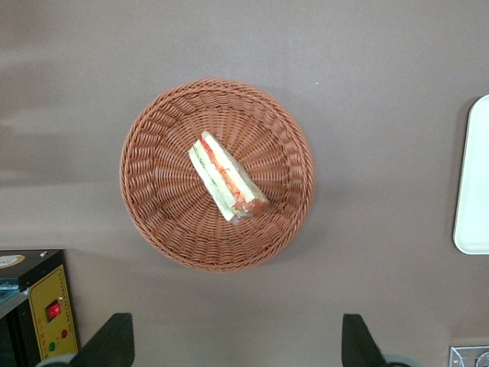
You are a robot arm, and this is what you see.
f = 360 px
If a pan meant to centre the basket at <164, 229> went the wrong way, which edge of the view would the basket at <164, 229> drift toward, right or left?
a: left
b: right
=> a
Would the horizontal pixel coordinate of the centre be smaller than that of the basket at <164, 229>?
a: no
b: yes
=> a
